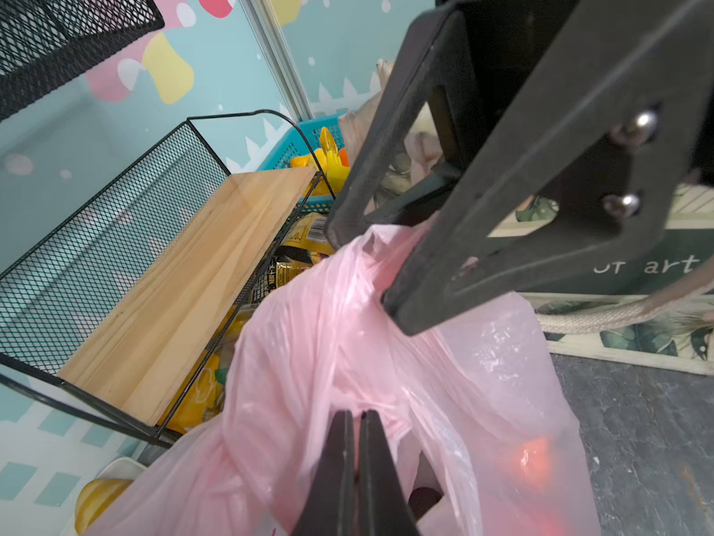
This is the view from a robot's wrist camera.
the cream canvas tote at (664, 278) depth: 8.9 in.
point (192, 404) z-depth: 12.4 in.
point (188, 246) ↔ the cream canvas tote at (664, 278) distance: 17.5 in.
Distance (point (652, 291), point (629, 449)): 4.9 in.
point (562, 165) compared to point (234, 248), nearer: Point (562, 165).
front-most of point (251, 48), point (652, 291): Point (652, 291).
distance from camera to point (629, 449): 9.9 in.
camera range to point (188, 246): 13.6 in.
